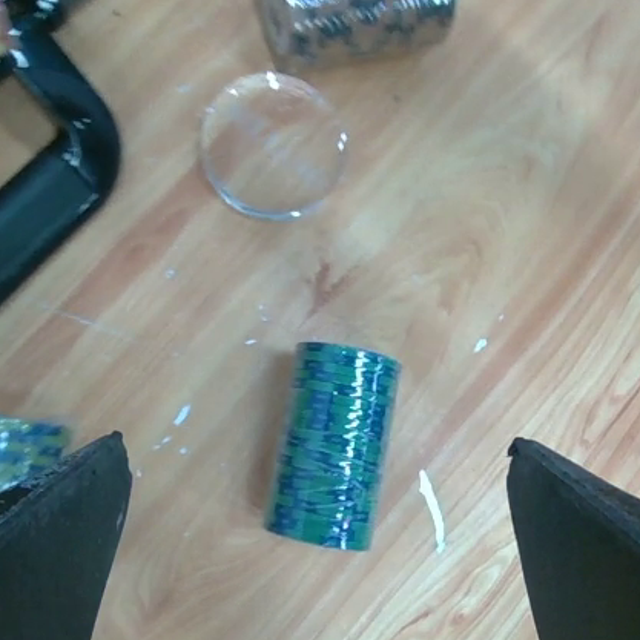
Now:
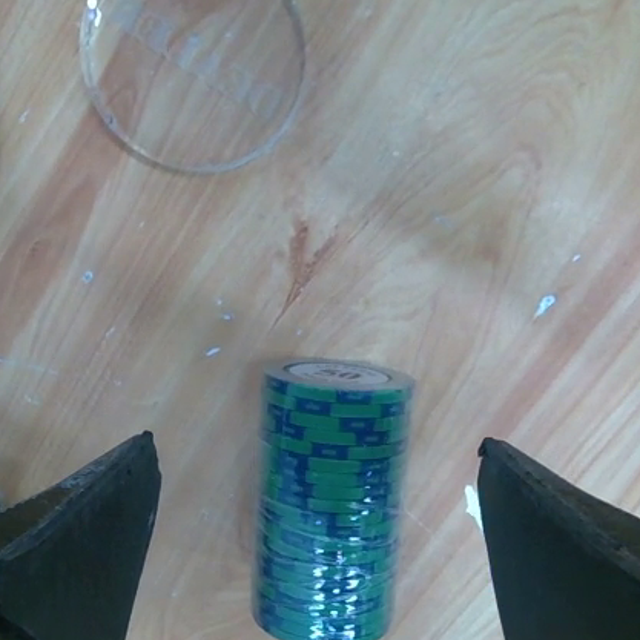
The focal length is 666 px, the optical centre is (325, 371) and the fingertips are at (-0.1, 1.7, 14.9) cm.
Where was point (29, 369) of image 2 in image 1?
[110, 333]
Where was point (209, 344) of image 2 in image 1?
[249, 336]
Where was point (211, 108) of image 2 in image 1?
[278, 179]
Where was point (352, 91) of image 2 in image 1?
[368, 187]
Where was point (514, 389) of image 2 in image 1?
[459, 399]
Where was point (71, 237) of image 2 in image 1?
[163, 244]
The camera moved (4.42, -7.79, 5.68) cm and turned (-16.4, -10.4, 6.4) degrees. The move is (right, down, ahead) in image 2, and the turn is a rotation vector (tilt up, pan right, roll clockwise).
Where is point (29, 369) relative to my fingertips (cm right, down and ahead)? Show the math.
Match in image 1: (110, 333)
Lens distortion: small
Corrected for the turn = (110, 333) rotated by (16.4, 10.4, -6.4) degrees = (216, 157)
Shift in y = 157 - 369 = -212 px
Pixels from centre = 157 - 371 = -214 px
Depth = (focal length * move down - pixels from centre * move ahead) / shift = (666 * (-7.79) - (-214) * 5.68) / (-212) = (-5188.14 - (-1215.52)) / (-212) = -3972.62 / (-212) = 18.7 cm
Right of the camera = (x - centre x) * depth / focal length = (29 - 325) * 18.7 / 666 = -8.3 cm
Down from the camera = (y - centre y) * depth / focal length = (369 - 371) * 18.7 / 666 = -0.1 cm
Offset = (right, down, depth) - fingertips = (-8.3, -0.1, 18.7) - (-0.1, 1.7, 14.9) = (-8.2, -1.8, 3.8) cm
Between the fingers? no
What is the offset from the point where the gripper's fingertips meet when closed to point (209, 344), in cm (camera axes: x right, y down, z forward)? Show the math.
Match in image 1: (249, 336)
Lens distortion: small
Corrected for the turn = (249, 336) rotated by (16.4, 10.4, -6.4) degrees = (355, 139)
Shift in y = 139 - 344 = -205 px
Pixels from centre = 139 - 371 = -232 px
Depth = (focal length * move down - pixels from centre * move ahead) / shift = (666 * (-7.79) - (-232) * 5.68) / (-205) = (-5188.14 - (-1317.76)) / (-205) = -3870.38 / (-205) = 18.9 cm
Right of the camera = (x - centre x) * depth / focal length = (209 - 325) * 18.9 / 666 = -3.3 cm
Down from the camera = (y - centre y) * depth / focal length = (344 - 371) * 18.9 / 666 = -0.8 cm
Offset = (right, down, depth) - fingertips = (-3.3, -0.8, 18.9) - (-0.1, 1.7, 14.9) = (-3.2, -2.5, 4.0) cm
Between the fingers? no
